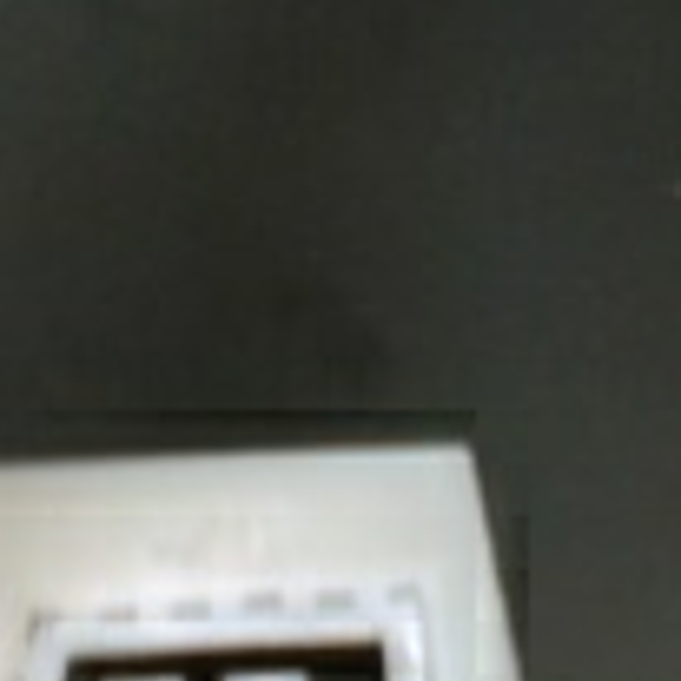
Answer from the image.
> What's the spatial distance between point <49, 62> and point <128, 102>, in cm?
1.0 cm
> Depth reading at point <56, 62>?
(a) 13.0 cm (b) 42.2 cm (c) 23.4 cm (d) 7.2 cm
a
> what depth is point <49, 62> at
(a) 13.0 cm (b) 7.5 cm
a
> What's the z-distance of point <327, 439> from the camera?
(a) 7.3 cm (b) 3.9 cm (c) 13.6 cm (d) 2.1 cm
c
